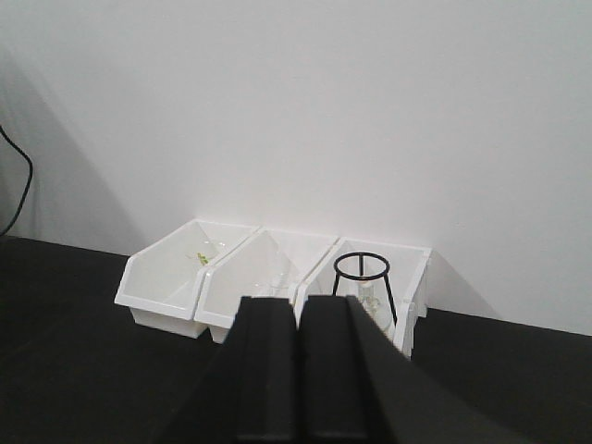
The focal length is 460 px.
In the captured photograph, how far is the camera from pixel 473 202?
2.288ft

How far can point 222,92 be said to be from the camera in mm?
810

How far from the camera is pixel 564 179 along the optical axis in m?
0.637

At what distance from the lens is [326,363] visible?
9.2 centimetres

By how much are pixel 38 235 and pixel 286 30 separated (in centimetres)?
85.9

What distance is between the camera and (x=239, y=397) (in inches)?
3.12

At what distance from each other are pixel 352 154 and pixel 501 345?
0.367 meters

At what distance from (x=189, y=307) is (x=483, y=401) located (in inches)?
16.93

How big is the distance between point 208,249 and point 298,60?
0.417 meters

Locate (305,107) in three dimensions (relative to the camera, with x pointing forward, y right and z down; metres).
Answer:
(0.756, 0.016, -0.166)

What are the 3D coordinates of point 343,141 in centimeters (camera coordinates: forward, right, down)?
(74.8, 7.8, -11.0)

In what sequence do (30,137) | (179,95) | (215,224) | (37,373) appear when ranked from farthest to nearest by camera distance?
1. (30,137)
2. (215,224)
3. (179,95)
4. (37,373)

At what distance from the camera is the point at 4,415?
612mm

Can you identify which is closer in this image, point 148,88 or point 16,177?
point 148,88

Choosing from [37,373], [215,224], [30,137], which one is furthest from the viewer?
[30,137]

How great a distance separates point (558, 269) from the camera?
0.680 m

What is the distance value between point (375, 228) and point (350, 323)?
0.687 meters

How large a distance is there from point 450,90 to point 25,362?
0.766 m

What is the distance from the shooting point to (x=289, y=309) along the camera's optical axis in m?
0.110

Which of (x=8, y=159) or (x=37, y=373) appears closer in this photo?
(x=37, y=373)

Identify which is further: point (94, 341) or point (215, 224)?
point (215, 224)

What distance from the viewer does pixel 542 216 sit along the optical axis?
0.664 metres

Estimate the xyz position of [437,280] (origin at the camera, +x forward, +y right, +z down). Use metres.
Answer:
(0.767, 0.237, 0.122)
